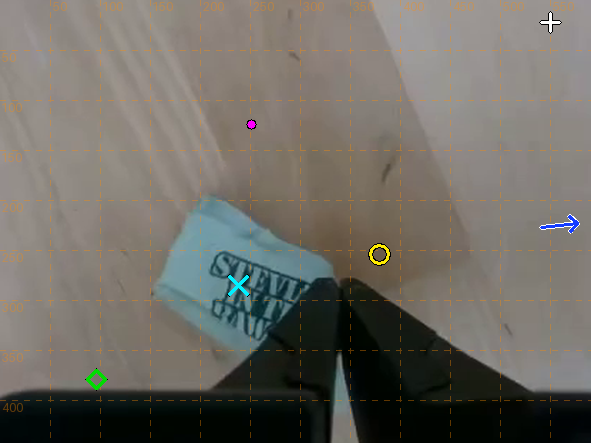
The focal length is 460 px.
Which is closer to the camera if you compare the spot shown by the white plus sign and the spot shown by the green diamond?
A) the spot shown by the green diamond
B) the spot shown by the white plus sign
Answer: B
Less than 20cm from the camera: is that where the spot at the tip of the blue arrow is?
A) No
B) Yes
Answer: B
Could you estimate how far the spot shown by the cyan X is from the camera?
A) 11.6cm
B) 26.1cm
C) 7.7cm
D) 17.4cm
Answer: A
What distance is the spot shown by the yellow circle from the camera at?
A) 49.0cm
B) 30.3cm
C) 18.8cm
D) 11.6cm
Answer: D
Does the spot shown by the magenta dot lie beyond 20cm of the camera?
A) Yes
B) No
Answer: B
